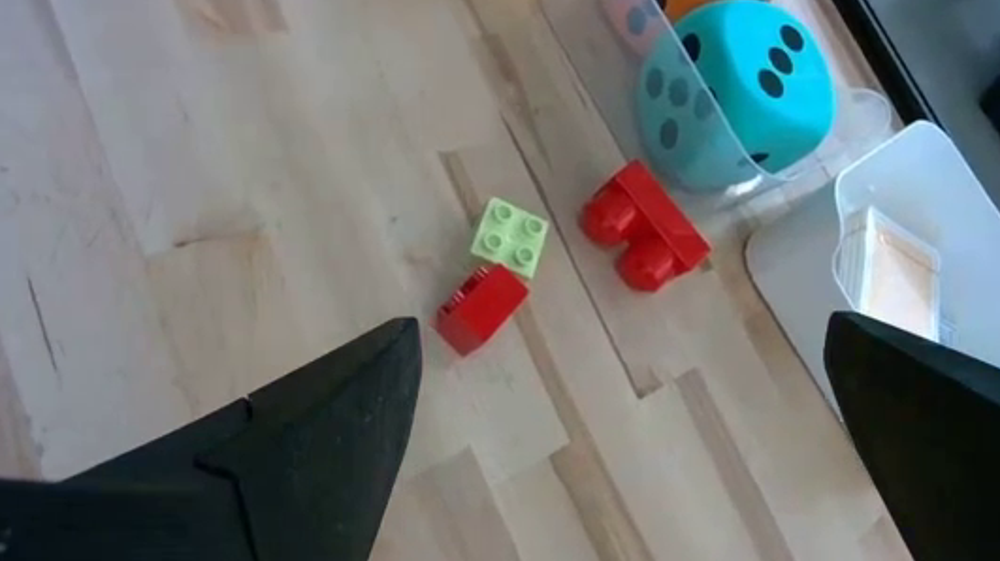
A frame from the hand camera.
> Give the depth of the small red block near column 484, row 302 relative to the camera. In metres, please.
0.259
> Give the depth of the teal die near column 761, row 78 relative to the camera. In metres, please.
0.311
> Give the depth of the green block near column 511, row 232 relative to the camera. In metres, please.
0.289
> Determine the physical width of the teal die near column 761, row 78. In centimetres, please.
10.8
